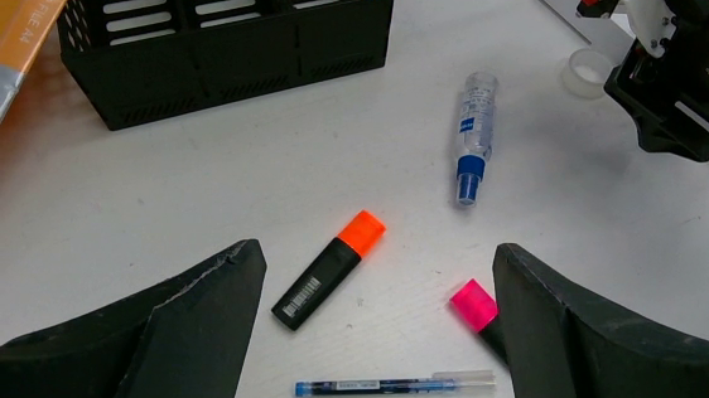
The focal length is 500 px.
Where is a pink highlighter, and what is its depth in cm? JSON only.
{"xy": [477, 309], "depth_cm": 36.5}
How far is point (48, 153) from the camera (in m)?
0.401
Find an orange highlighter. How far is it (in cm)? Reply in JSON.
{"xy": [343, 255], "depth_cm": 37.3}
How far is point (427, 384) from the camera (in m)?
0.346
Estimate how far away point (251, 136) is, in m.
0.429
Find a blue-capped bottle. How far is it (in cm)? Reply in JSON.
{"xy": [474, 132], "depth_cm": 42.2}
